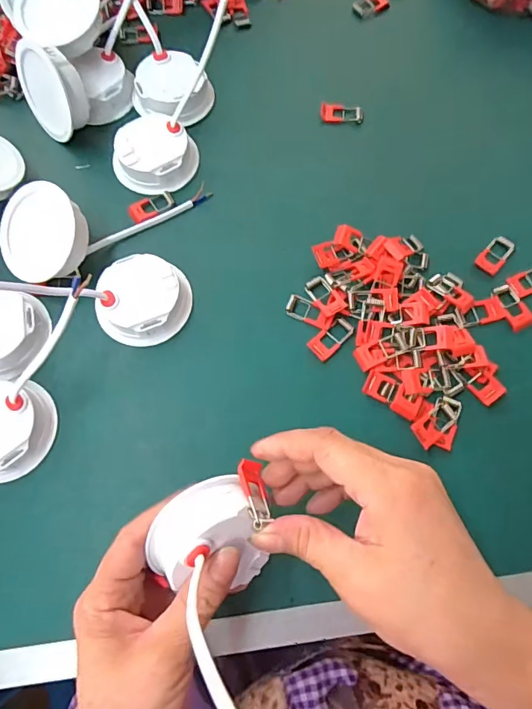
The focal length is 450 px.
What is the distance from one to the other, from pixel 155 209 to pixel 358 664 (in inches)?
15.29

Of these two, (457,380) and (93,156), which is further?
(93,156)

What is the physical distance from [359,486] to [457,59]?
461 mm

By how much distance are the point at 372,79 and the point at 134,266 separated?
303 millimetres

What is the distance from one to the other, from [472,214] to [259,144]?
0.635 ft

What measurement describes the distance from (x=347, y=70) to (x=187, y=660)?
0.49 metres

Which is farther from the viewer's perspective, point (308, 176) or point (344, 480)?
point (308, 176)

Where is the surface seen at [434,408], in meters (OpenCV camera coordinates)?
(0.121, 0.039, 0.321)

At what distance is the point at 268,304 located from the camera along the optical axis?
13.83 inches

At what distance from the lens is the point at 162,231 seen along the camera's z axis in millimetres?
369

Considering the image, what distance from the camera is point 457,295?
345 mm

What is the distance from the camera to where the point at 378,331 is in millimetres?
336

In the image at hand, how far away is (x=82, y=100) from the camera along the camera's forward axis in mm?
368

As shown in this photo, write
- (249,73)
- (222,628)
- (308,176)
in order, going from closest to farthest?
1. (222,628)
2. (308,176)
3. (249,73)

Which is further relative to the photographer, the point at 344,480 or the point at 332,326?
the point at 332,326

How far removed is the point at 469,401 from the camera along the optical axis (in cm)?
32.6

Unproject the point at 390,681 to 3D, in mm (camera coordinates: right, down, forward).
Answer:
(90, 236, 324)

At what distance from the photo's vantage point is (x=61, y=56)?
0.35 meters

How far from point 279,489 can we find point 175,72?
0.37m

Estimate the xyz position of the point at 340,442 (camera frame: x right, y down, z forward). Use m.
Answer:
(0.035, 0.041, 0.210)

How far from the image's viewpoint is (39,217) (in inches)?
13.31

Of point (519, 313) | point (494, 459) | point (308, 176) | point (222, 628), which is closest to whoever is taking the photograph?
point (222, 628)

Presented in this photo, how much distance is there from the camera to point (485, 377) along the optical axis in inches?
12.93
